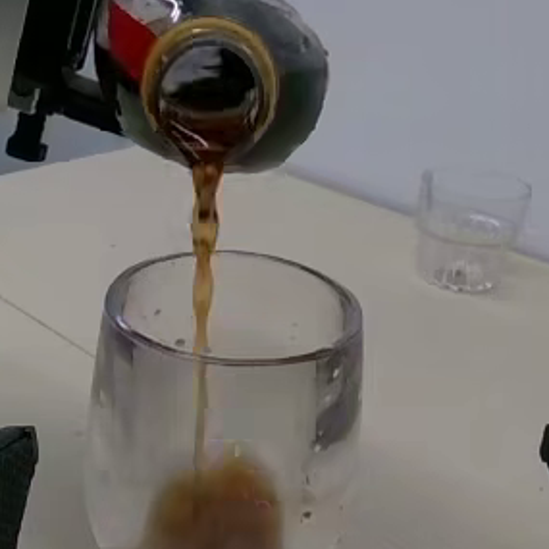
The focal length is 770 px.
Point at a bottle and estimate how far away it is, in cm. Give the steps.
Pixel: (170, 64)
Opposite edges: (94, 51), (327, 85)
Size in the image = sqrt((327 - 94)^2 + (85 - 51)^2) = 235 px
Physical size ≈ 5.2 cm
Depth = focal length * physical size / size in the image = 770 * 5.2 / 235 = 17.0 cm
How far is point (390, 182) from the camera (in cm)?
71.9
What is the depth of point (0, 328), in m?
0.512
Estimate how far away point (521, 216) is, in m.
0.584
